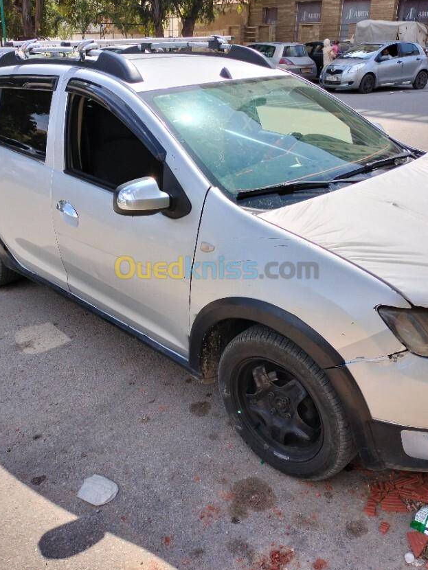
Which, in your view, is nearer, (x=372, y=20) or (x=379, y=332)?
(x=379, y=332)

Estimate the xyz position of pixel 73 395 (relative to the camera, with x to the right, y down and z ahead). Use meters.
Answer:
(-0.83, 0.65, 3.29)

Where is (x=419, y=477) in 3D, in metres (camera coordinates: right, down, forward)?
(0.96, 0.90, 2.61)

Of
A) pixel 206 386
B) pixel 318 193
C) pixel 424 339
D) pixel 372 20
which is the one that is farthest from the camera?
pixel 372 20

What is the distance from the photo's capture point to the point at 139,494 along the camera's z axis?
2.59m

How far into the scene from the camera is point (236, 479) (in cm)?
266

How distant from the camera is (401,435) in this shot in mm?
2142

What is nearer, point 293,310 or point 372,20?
point 293,310

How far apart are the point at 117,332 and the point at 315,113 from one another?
1.99m

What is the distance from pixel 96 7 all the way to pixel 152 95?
101 feet

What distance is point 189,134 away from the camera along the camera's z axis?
274 cm

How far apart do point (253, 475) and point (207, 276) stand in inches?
38.8

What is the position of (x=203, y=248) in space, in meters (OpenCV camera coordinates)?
(-0.05, -0.16, 2.52)

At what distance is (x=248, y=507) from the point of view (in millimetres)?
2498

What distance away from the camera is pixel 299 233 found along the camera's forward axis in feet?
7.50

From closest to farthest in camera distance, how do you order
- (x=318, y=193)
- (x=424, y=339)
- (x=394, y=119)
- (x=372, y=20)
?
(x=424, y=339) < (x=318, y=193) < (x=394, y=119) < (x=372, y=20)

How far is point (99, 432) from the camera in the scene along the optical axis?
9.83ft

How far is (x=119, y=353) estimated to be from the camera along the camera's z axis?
12.1 feet

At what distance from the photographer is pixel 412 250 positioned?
2186 millimetres

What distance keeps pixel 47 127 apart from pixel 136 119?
2.90ft

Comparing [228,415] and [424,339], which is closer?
[424,339]

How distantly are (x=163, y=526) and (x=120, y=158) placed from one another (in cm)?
183

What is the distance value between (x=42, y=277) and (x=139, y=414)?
1282mm
